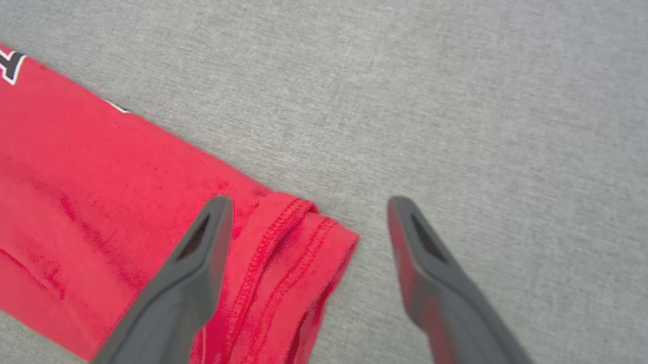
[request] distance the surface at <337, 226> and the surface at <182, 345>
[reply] Approximately 0.130 m.
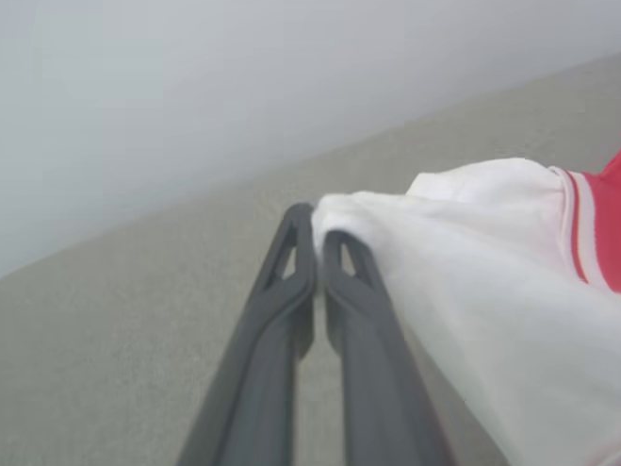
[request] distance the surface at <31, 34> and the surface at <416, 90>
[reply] Approximately 0.464 m.
